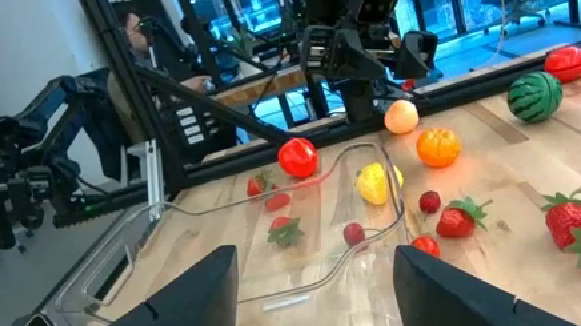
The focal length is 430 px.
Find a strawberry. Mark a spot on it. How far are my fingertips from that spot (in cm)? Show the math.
Where the fingertips would meet: pixel (326, 263), depth ~ 10.9 cm
Strawberry: pixel (464, 213), depth ~ 38.8 cm
Ahead = object depth - fingertip depth = 38.8 - 10.9 = 27.9 cm
Right of the fingertips ~ 15.2 cm
Down from the fingertips ~ 0.3 cm
Total distance = sqrt(ahead**2 + right**2 + down**2) = sqrt(27.9**2 + 15.2**2 + 0.3**2) = 31.8 cm
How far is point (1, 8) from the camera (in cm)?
335.0
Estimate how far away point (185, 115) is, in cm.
85.9
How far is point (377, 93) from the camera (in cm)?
73.6
